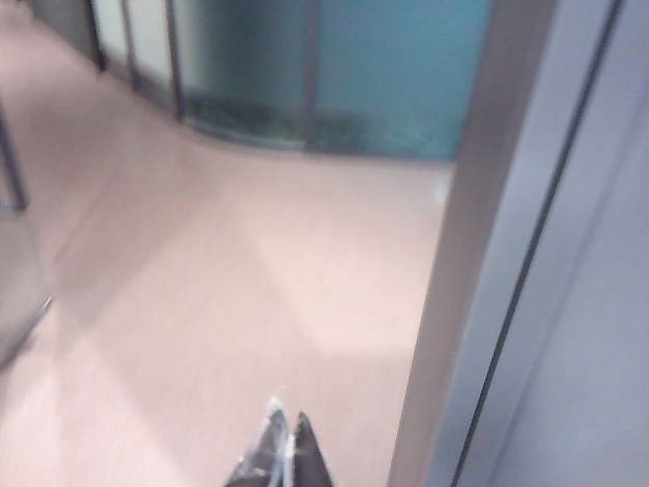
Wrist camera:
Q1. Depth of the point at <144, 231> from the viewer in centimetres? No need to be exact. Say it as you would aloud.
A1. One hundred eighty-three centimetres.

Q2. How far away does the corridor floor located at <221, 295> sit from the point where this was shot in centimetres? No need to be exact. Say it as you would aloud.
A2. One hundred fifty-four centimetres.

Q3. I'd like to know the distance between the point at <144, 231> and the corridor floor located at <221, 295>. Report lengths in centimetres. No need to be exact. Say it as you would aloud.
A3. Fifty-one centimetres.

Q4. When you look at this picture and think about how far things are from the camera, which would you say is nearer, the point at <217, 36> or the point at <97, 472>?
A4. The point at <97, 472>.

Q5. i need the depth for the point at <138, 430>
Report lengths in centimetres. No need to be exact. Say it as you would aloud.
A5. One hundred eleven centimetres.

